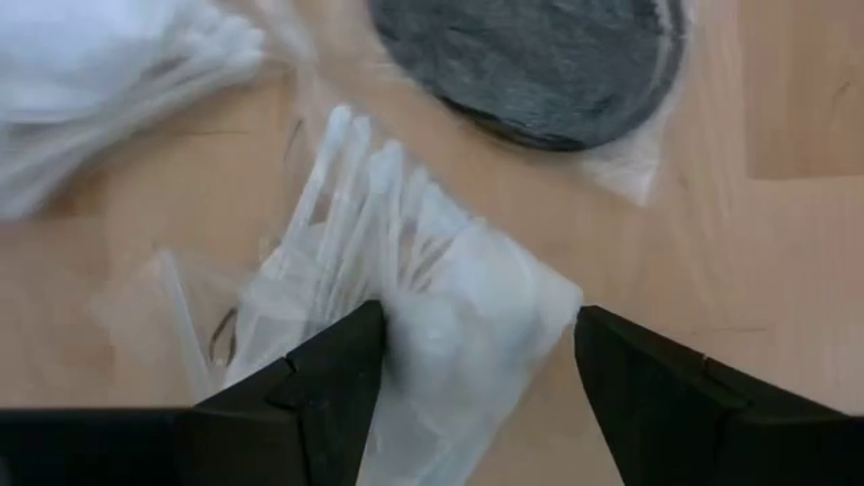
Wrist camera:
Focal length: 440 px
What's the camera depth reading for the dark disc? No need to be exact.
Answer:
5 in
Compared with the jaws, is the dark disc on the left or the right?
Answer:
Right
Figure out if the end effector must move up or down in its own image frame to point at the dark disc.
Answer:
Up
